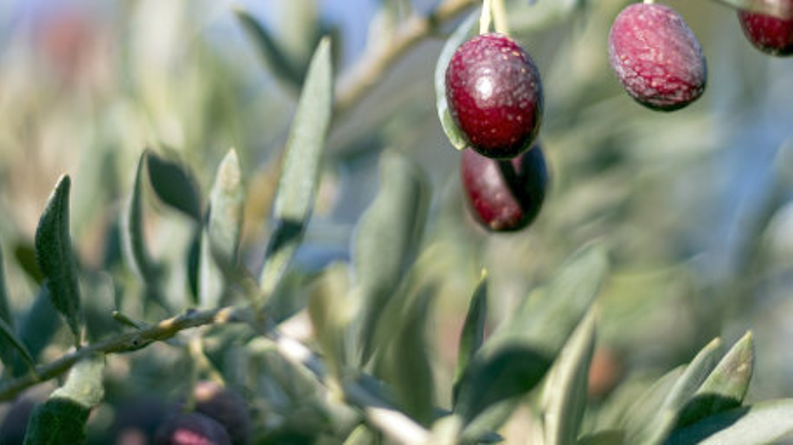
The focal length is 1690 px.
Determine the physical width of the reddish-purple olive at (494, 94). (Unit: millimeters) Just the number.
15
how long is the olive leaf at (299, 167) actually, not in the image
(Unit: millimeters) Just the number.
45
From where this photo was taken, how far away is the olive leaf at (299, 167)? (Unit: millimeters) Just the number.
292
